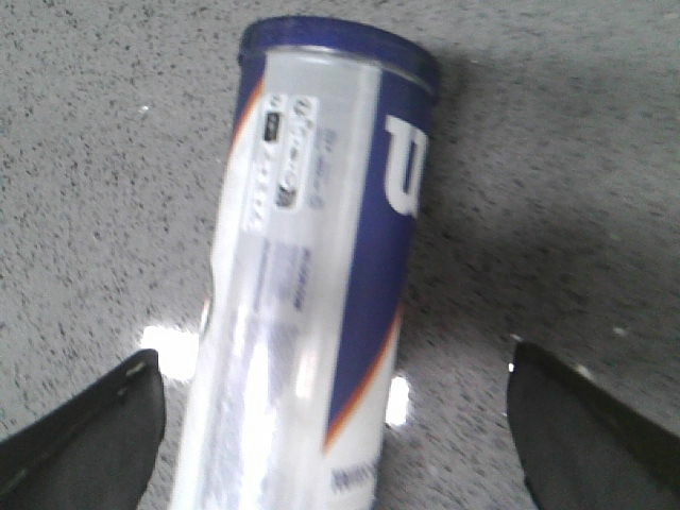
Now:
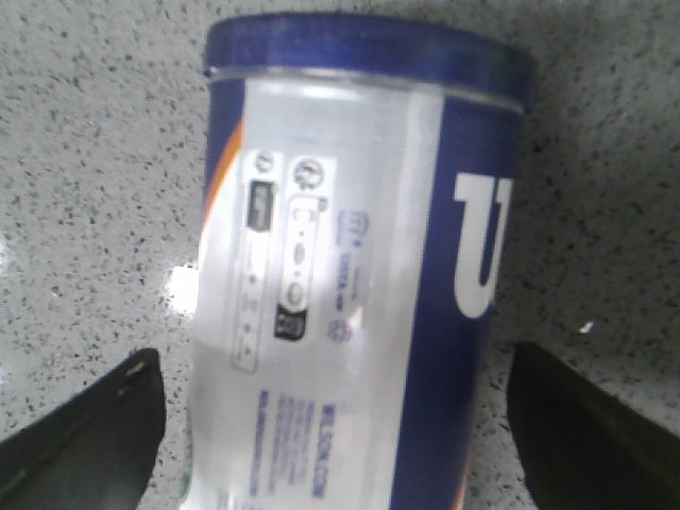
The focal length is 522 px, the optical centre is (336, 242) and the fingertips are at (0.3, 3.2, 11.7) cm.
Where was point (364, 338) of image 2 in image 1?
[331, 206]
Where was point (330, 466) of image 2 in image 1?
[307, 289]
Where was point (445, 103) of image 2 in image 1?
[382, 73]
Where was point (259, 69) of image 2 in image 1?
[276, 47]
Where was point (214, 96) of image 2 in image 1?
[244, 68]
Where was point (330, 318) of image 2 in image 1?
[311, 194]
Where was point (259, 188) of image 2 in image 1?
[272, 116]
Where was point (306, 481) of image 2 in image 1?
[289, 296]
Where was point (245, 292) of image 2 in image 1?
[259, 180]
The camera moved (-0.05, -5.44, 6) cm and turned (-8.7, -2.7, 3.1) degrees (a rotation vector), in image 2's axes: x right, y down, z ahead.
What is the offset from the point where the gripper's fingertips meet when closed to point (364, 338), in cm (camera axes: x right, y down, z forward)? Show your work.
Match in image 1: (331, 206)
Lens distortion: small
Corrected for the turn = (331, 206) rotated by (8.7, 2.7, -3.1) degrees = (352, 125)
Shift in y = 125 − 338 = -213 px
Pixels from centre = 125 − 242 = -117 px
Depth = (focal length × move down − pixels from centre × move ahead) ÷ shift = (522 × (-5.44) − (-117) × 6) ÷ (-213) = (-2839.68 − (-702)) ÷ (-213) = -2137.68 ÷ (-213) = 10.0 cm
Right of the camera = (x − centre x) × depth ÷ focal length = (364 − 336) × 10.0 ÷ 522 = 0.5 cm
Down from the camera = (y − centre y) × depth ÷ focal length = (338 − 242) × 10.0 ÷ 522 = 1.8 cm
Offset = (right, down, depth) − fingertips = (0.5, 1.8, 10.0) − (0.3, 3.2, 11.7) = (0.2, -1.4, -1.7) cm
Between the fingers? no
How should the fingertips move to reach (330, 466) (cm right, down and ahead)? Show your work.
Match in image 1: (307, 289)
Lens distortion: small
Corrected for the turn = (307, 289) rotated by (8.7, 2.7, -3.1) degrees = (332, 210)
Shift in y = 210 − 466 = -256 px
Pixels from centre = 210 − 242 = -32 px
Depth = (focal length × move down − pixels from centre × move ahead) ÷ shift = (522 × (-5.44) − (-32) × 6) ÷ (-256) = (-2839.68 − (-192)) ÷ (-256) = -2647.68 ÷ (-256) = 10.3 cm
Right of the camera = (x − centre x) × depth ÷ focal length = (330 − 336) × 10.3 ÷ 522 = -0.1 cm
Down from the camera = (y − centre y) × depth ÷ focal length = (466 − 242) × 10.3 ÷ 522 = 4.4 cm
Offset = (right, down, depth) − fingertips = (-0.1, 4.4, 10.3) − (0.3, 3.2, 11.7) = (-0.4, 1.2, -1.4) cm
Between the fingers? yes
